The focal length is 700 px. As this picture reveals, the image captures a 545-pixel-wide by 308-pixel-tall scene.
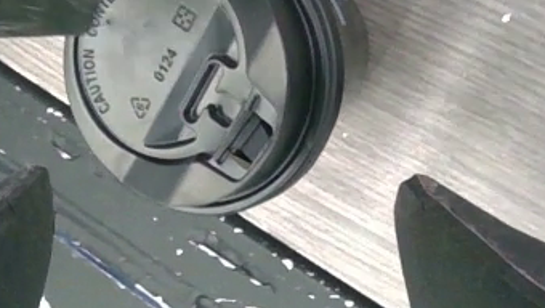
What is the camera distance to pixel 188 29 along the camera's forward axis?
19.7 cm

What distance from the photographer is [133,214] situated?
1.125ft

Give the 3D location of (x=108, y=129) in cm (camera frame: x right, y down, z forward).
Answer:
(-5.1, -0.8, 21.3)

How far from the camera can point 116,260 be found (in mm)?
353

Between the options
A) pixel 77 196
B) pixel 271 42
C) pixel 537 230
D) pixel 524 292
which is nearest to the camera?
pixel 524 292

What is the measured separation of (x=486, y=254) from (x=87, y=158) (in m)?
0.277

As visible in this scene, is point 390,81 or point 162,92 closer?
point 162,92

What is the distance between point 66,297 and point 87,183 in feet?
0.212

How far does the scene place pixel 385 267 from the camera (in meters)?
0.297

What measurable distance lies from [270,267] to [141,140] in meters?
0.128

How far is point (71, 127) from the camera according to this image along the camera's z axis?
0.347m

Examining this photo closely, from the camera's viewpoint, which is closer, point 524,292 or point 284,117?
point 524,292

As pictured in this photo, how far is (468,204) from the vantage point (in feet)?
0.407

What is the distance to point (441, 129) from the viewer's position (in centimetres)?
27.5

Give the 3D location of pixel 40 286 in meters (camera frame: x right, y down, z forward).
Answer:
(-0.048, 0.027, 0.142)

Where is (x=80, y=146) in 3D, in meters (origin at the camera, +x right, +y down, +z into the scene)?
(-0.097, -0.004, 0.347)

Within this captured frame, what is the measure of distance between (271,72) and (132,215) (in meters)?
0.174

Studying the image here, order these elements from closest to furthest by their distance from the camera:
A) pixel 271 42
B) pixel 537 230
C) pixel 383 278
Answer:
pixel 271 42 < pixel 537 230 < pixel 383 278

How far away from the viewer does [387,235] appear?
0.294 m

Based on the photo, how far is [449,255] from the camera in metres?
0.116

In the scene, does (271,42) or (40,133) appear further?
(40,133)

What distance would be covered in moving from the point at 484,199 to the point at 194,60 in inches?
5.38
